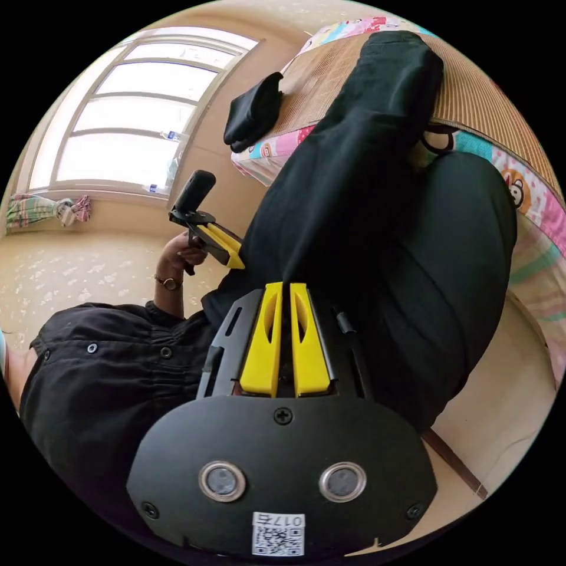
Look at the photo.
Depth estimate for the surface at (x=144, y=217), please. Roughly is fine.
I'd say 95 cm.

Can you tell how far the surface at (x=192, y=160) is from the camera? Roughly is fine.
The surface at (x=192, y=160) sits about 91 cm away.

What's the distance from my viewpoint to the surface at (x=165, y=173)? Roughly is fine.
Depth: 93 cm.

